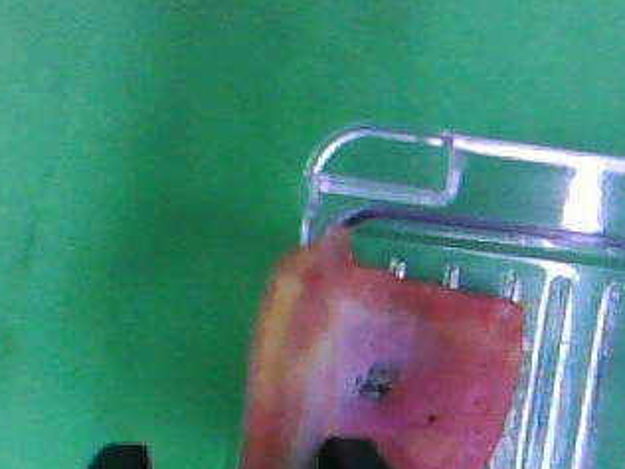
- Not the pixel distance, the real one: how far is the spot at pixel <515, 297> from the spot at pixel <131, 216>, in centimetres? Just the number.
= 7.7
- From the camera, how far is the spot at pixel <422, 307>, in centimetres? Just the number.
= 18.9
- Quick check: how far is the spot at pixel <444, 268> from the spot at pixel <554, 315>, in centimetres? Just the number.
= 2.5
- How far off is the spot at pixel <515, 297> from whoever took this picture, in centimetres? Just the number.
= 19.7
